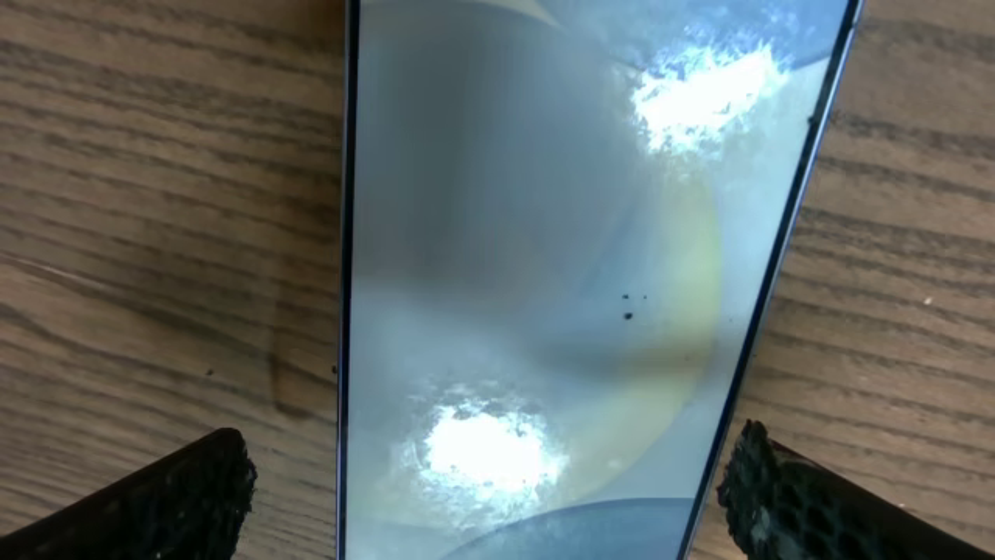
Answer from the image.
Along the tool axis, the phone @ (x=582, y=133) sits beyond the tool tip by 1.2 centimetres.
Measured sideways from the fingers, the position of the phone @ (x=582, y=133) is 1.4 centimetres right.
